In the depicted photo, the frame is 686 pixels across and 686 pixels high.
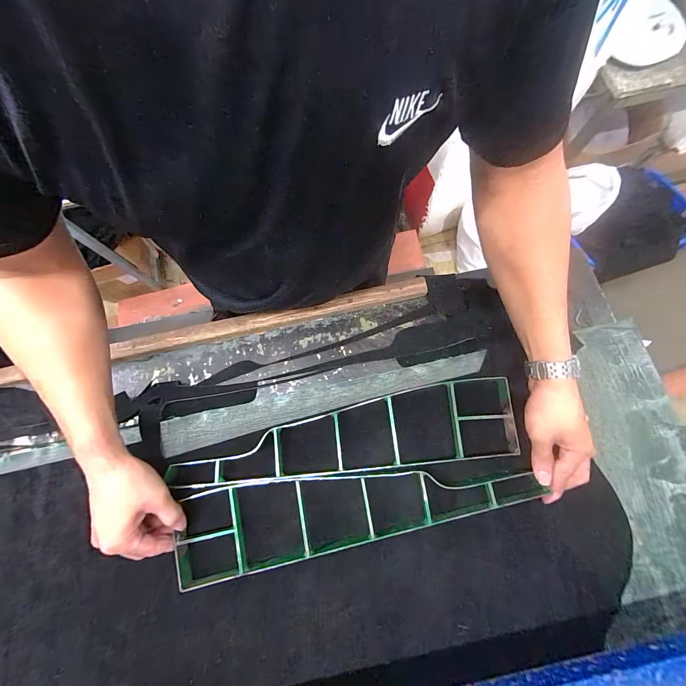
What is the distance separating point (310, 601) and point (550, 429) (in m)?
0.363

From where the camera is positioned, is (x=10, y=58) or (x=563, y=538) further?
(x=563, y=538)

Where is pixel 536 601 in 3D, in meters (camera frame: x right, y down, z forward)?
(0.230, 0.306, 0.371)

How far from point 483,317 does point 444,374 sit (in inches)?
4.39

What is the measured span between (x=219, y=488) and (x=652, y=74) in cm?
170.6

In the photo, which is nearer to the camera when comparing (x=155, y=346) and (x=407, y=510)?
(x=407, y=510)

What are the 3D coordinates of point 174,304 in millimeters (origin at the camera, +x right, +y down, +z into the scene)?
(-820, -185, 1521)

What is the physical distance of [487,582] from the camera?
0.386m

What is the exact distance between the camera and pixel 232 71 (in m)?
0.156

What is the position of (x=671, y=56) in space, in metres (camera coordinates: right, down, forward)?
(1.046, -0.913, 0.996)

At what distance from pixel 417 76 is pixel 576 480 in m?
0.452

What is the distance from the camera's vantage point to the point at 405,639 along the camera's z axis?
373mm

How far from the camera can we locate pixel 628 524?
399 mm

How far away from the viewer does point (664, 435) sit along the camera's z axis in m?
0.429

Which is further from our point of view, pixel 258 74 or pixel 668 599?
pixel 668 599

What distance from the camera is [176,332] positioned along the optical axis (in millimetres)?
502

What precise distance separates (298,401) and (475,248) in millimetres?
1366

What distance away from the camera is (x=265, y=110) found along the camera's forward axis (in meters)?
0.176

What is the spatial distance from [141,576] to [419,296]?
564mm

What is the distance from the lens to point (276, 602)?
402 millimetres

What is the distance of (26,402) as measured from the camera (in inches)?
19.62
